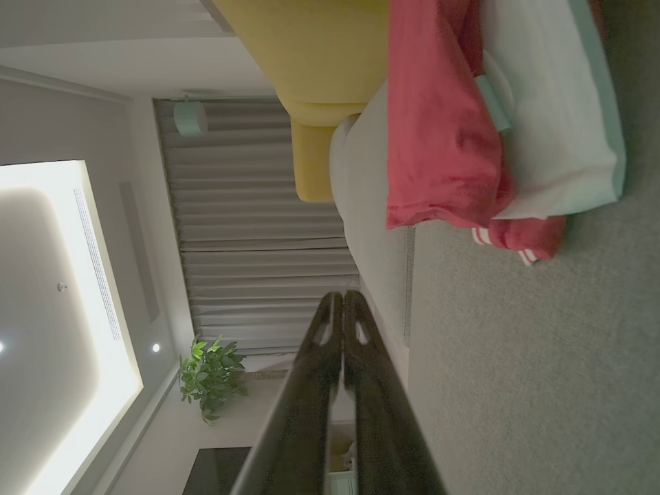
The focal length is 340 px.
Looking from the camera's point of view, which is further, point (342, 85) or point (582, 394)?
point (342, 85)

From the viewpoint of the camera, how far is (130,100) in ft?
11.182

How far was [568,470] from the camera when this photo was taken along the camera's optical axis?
0.136 meters

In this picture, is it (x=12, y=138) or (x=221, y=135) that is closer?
(x=12, y=138)

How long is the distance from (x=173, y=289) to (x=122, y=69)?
241.6 cm

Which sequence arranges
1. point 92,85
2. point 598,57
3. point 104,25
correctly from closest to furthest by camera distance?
point 598,57 < point 104,25 < point 92,85

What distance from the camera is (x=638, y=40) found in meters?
0.113

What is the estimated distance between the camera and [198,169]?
11.971 ft

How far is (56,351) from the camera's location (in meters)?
2.525

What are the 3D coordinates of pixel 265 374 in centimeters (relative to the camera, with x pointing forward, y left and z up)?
(352.7, 69.2, -135.2)

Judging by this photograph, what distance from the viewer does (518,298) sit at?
0.176 m

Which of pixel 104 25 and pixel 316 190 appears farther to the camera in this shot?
pixel 316 190

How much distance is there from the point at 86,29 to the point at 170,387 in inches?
135.20

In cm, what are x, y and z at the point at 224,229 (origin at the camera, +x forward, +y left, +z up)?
(381.7, 116.9, 19.8)

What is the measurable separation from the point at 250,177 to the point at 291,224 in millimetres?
646

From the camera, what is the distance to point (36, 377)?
233.1cm

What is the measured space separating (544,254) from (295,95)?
139.7 centimetres

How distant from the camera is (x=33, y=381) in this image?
229.7 cm

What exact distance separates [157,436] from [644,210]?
3848mm

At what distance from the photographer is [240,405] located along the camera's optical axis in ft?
11.090

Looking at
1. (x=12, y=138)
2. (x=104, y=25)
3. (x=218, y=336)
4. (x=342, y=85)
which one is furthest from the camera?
(x=218, y=336)

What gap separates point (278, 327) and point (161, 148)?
2.351 m

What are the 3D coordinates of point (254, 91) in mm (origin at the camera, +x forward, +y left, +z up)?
(3163, 673, 1394)
